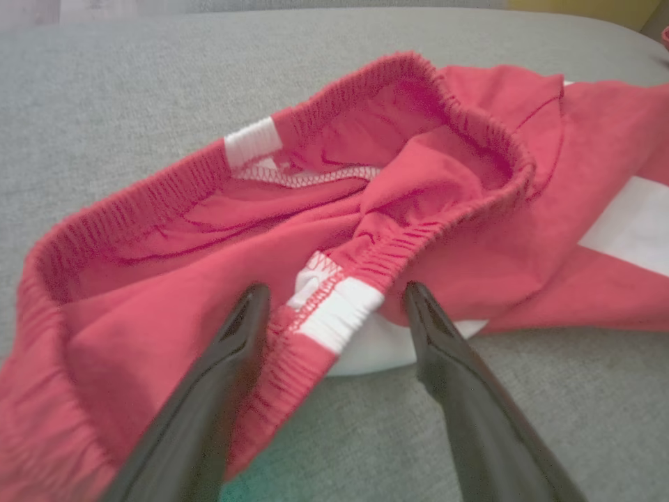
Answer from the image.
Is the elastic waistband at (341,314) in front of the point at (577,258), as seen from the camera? Yes.
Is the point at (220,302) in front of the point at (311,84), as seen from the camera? Yes.
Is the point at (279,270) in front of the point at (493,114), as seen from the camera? Yes.
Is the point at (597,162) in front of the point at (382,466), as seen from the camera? No.
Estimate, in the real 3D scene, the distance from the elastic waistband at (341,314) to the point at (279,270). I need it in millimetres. 28 millimeters.
